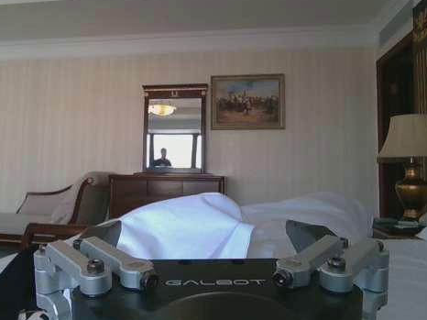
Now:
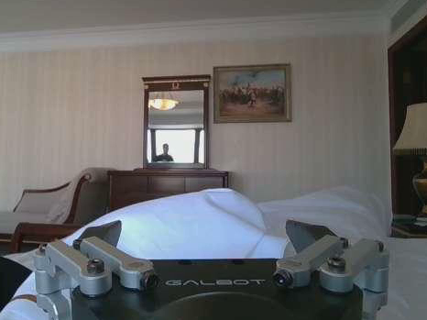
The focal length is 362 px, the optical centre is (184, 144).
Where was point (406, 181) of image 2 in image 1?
[391, 186]
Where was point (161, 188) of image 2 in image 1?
[160, 191]
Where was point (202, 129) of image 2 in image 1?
[199, 135]
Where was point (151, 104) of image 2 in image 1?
[151, 110]
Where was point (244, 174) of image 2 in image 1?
[238, 179]
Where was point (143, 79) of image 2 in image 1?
[143, 87]
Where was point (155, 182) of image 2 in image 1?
[154, 185]
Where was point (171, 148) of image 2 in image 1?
[169, 152]
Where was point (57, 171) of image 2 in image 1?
[59, 174]
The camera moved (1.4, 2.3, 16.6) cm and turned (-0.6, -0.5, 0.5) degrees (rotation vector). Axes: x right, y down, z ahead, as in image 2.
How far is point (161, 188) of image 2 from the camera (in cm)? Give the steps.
Match in image 1: (160, 191)
Lens distortion: small
Without the rotation = (160, 191) rotated by (0.6, 0.5, -0.5) degrees = (164, 187)
Parallax in x = 164 - 161 = 3 px, too small to triangulate
Estimated depth ≈ 340.3 cm
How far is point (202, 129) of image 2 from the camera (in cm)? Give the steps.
Match in image 1: (199, 135)
Lens distortion: small
Without the rotation = (199, 135) rotated by (0.6, 0.5, -0.5) degrees = (202, 131)
Parallax in y = 131 - 129 = 2 px, too small to triangulate
Estimated depth ≈ 381.7 cm
